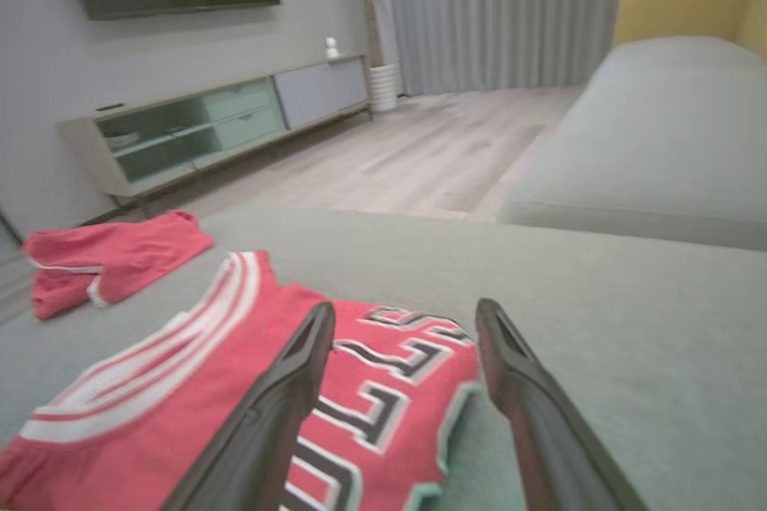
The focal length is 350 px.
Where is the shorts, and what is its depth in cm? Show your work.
Pixel: (101, 259)
Opposite edges: (35, 276), (208, 247)
Apparent size = √((208 − 35)² + (276 − 247)²) = 175 px
Actual size ≈ 18.0 cm
Depth = focal length × actual size / apparent size = 350 × 18.0 / 175 = 36.0 cm
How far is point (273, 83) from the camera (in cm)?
207.4
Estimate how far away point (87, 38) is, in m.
1.577
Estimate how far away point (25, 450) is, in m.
0.170
